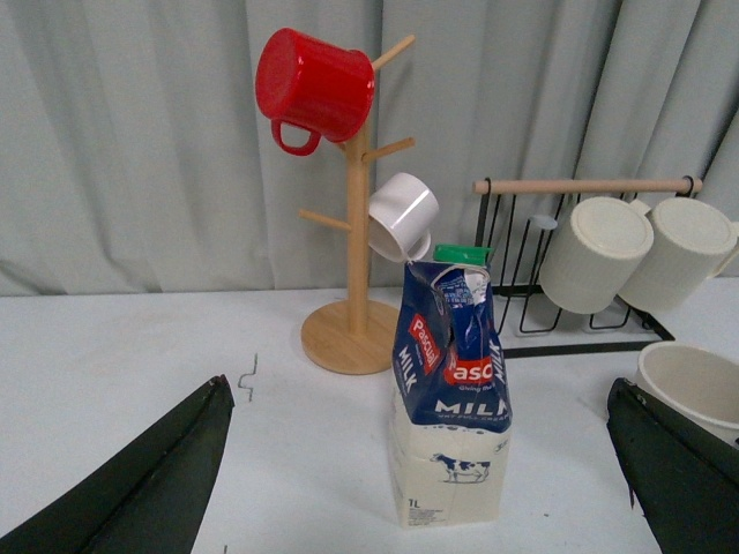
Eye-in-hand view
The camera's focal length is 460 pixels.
The milk at (452, 432) — depth? Use a full sentence.
From the lens, the milk at (452, 432) is about 27.9 cm away.
What's the 3D distance the milk at (452, 432) to the surface at (321, 192)? Use a full sentence.
A string stretched from the milk at (452, 432) to the surface at (321, 192) would measure 31.9 cm.
Depth of the surface at (490, 158) from the viewer? Use a full sentence.
The distance between the camera and the surface at (490, 158) comes out to 52.3 cm.
I need to know: is the surface at (559, 518) over 20 cm from the camera?
yes
Need depth of the surface at (519, 267) from the camera. Use a full sentence.
The camera is separated from the surface at (519, 267) by 55.9 cm.
Between the surface at (282, 444) and the surface at (423, 147), how far is it? Use a full sentence.
The straight-line distance between the surface at (423, 147) and the surface at (282, 444) is 32.9 cm.
